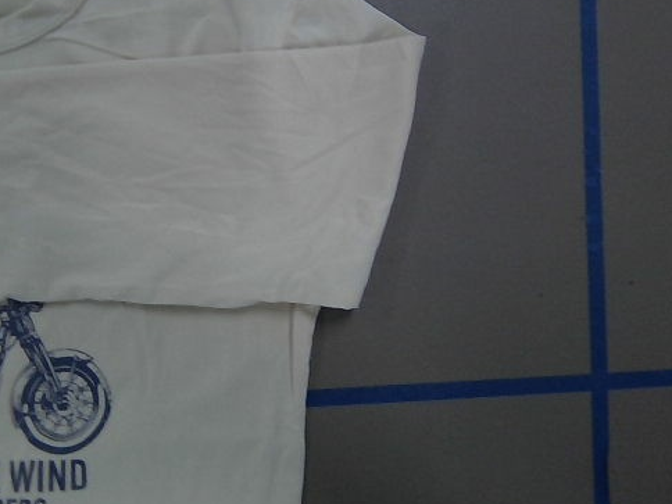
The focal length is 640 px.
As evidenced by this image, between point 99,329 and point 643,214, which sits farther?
point 643,214

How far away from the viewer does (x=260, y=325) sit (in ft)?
1.167

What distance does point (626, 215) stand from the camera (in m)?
0.386

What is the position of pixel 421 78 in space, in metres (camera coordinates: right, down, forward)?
(0.049, -0.100, 0.369)

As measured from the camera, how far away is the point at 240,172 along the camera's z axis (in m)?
0.351

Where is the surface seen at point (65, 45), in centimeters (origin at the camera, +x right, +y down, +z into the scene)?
(-14.9, -11.4, 34.2)

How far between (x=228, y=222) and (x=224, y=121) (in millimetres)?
56

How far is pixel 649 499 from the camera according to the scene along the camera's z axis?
0.390 m

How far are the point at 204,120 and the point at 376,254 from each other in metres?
0.123

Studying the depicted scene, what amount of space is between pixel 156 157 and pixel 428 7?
17.8cm

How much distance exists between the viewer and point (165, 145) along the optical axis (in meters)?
0.346

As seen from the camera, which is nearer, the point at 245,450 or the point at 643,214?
the point at 245,450

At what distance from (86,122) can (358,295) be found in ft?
0.577

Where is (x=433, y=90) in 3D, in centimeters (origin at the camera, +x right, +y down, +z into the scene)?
(5.6, -9.3, 37.0)

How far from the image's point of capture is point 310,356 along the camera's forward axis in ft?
1.188

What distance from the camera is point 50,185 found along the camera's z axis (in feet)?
1.112

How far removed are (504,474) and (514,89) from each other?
0.221 m

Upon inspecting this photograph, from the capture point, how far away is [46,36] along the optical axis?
0.340 metres

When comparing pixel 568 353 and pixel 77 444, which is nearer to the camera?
pixel 77 444

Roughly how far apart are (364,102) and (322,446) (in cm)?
19.4

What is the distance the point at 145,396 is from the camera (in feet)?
1.144
